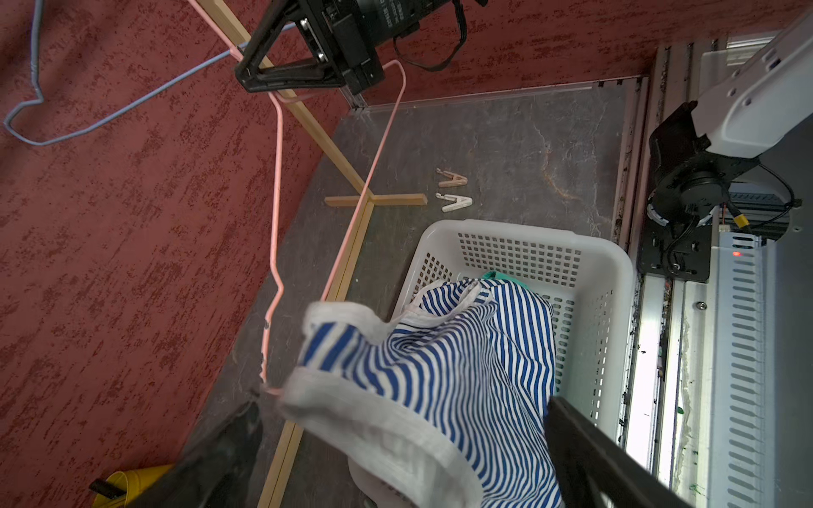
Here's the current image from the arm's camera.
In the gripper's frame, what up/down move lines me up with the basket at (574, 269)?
10.1 cm down
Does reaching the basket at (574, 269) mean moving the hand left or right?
right
